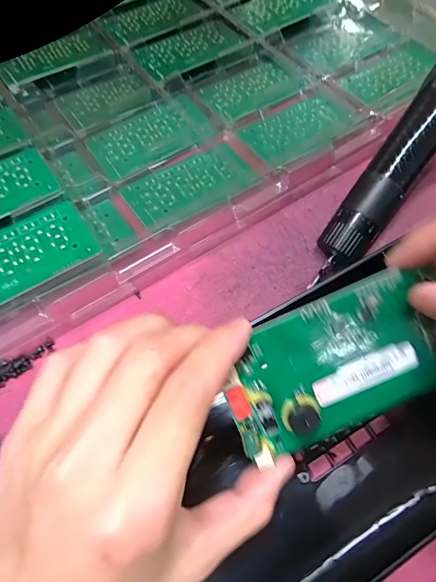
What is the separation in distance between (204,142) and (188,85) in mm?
78

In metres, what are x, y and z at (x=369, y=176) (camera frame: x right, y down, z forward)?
(0.110, -0.083, 0.291)

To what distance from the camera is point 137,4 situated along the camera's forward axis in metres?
0.440

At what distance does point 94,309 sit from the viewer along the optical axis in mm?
289

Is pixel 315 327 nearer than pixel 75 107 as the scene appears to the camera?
Yes

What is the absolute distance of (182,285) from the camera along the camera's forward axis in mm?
300

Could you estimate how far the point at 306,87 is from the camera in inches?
14.66

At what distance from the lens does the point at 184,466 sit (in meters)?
0.131

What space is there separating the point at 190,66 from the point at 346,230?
22.7cm

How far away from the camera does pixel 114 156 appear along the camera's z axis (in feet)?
1.143

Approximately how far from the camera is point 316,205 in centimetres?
33.2

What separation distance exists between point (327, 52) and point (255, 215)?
21.2 centimetres

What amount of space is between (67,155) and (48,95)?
0.082 meters

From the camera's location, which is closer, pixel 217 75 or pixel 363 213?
pixel 363 213

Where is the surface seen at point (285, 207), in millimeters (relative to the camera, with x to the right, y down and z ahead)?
(56, -70, 334)

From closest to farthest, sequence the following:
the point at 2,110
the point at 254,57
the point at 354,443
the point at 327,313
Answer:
the point at 327,313
the point at 354,443
the point at 2,110
the point at 254,57

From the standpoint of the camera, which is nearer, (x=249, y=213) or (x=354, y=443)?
(x=354, y=443)

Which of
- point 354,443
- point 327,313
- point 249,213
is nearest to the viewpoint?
point 327,313

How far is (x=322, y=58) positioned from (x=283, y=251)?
226 millimetres

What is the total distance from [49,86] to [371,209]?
1.060 feet

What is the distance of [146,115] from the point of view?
1.213ft

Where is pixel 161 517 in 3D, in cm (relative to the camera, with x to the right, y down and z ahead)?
(-1.7, 6.9, 12.3)

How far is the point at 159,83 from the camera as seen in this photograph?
371mm
